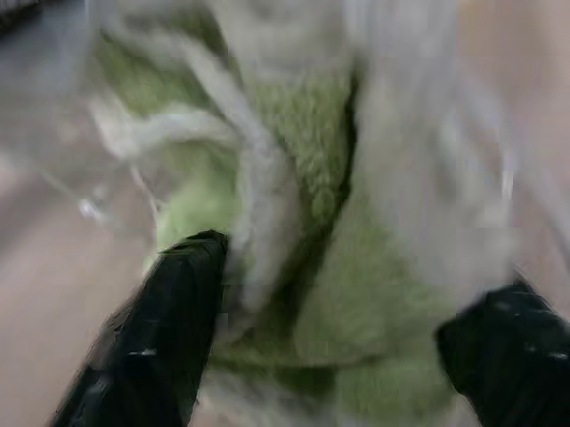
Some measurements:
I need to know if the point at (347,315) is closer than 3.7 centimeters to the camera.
No.
